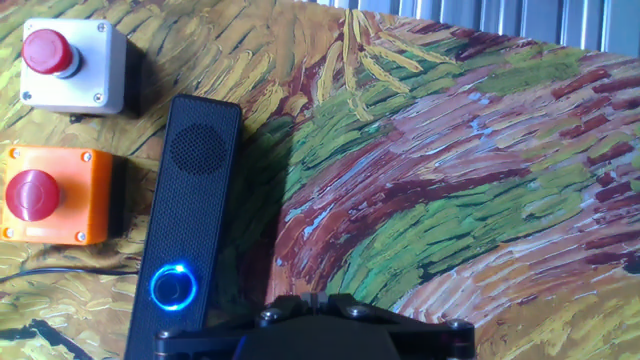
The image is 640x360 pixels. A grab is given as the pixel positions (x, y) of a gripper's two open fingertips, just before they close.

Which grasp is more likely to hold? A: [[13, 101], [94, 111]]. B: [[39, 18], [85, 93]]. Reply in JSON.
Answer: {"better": "B", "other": "misses"}

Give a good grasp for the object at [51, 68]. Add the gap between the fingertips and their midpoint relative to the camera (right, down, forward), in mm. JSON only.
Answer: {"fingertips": [[39, 88], [75, 27]], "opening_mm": 55, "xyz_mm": [-207, -92, 353]}

